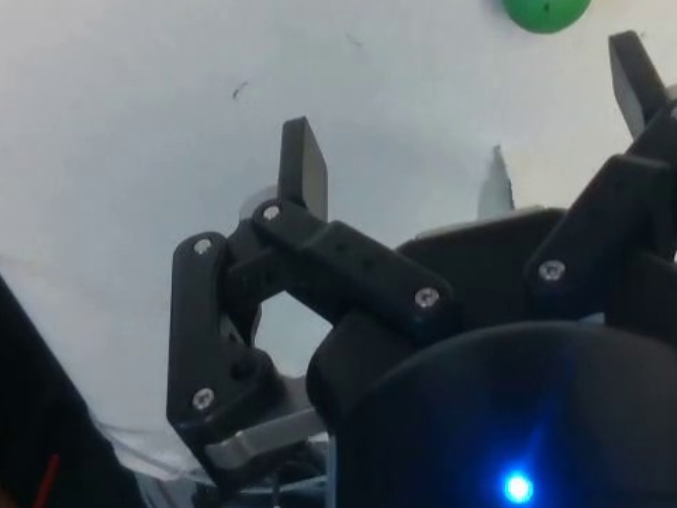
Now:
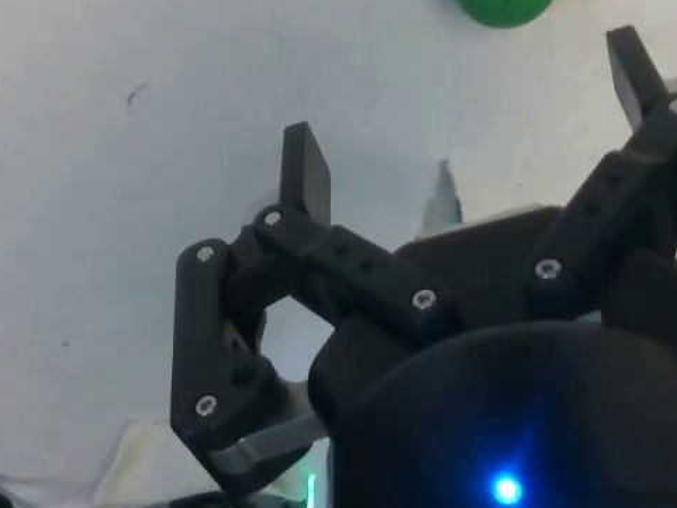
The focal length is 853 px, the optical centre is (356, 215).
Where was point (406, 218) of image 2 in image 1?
[462, 199]
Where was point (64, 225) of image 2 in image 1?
[175, 201]
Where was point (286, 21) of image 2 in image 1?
[364, 29]
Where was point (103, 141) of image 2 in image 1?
[211, 129]
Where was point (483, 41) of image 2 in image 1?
[529, 45]
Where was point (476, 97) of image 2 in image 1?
[523, 93]
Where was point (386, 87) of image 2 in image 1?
[447, 84]
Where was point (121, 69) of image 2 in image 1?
[229, 69]
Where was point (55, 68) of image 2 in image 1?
[176, 68]
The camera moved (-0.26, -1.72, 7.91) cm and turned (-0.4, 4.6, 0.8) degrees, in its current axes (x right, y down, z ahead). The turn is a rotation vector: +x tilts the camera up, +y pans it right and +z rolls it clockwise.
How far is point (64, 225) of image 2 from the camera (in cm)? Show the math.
Same point in image 1: (175, 201)
Lens distortion: small
With the camera's turn undone = (175, 201) rotated by (0.4, -4.6, -0.8) degrees = (102, 198)
Shift in x = 102 − 64 = 38 px
Pixels from centre = 102 − 356 = -254 px
Depth = (focal length × move right − pixels from centre × move ahead) ÷ shift = (853 × (-0.26) − (-254) × 7.91) ÷ 38 = (-221.78 − (-2009.14)) ÷ 38 = 1787.36 ÷ 38 = 47.0 cm
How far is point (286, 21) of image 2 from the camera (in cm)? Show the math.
Same point in image 1: (364, 29)
Lens distortion: small
With the camera's turn undone = (364, 29) rotated by (0.4, -4.6, -0.8) degrees = (293, 23)
Shift in x = 293 − 286 = 7 px, too small to triangulate
Depth by eye ≈ 38.4 cm
